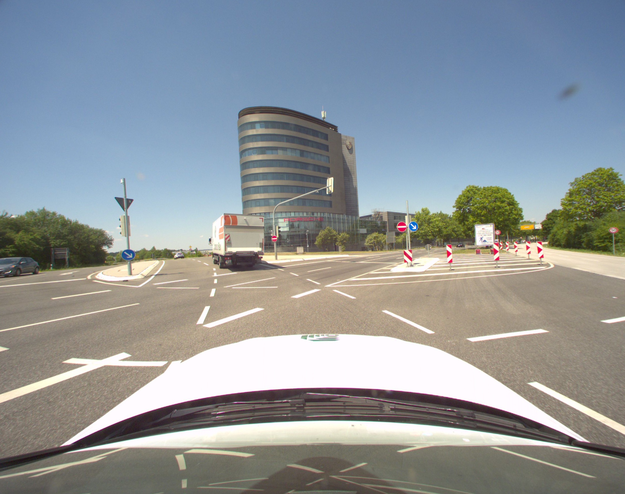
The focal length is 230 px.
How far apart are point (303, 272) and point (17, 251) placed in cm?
5057

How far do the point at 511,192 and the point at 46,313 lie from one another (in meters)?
61.3

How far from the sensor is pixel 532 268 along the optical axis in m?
12.6

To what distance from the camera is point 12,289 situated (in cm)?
1020

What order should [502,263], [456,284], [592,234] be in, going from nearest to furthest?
[456,284], [502,263], [592,234]

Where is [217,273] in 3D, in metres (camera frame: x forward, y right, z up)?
(14.33, -6.06, -1.67)

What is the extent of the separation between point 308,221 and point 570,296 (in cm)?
5029

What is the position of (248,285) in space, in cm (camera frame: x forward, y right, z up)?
(967, -284, -162)

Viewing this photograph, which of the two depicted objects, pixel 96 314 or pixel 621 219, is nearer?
pixel 96 314

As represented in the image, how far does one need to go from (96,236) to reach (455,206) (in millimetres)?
98167

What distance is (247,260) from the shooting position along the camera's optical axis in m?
15.3

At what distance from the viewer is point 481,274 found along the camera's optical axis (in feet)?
36.3

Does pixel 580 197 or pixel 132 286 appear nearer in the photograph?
pixel 132 286

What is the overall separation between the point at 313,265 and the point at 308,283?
8435mm

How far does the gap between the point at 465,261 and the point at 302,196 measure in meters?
14.6

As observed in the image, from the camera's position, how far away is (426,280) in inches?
389

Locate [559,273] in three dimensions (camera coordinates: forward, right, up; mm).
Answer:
(10459, 10867, -1236)

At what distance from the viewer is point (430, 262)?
56.6 ft

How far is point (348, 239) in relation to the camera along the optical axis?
2218 inches

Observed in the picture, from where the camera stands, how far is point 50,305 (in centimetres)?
680

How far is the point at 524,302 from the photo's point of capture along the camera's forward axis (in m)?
5.82

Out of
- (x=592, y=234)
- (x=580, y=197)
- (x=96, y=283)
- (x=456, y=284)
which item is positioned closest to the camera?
(x=456, y=284)

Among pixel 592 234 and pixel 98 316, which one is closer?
pixel 98 316
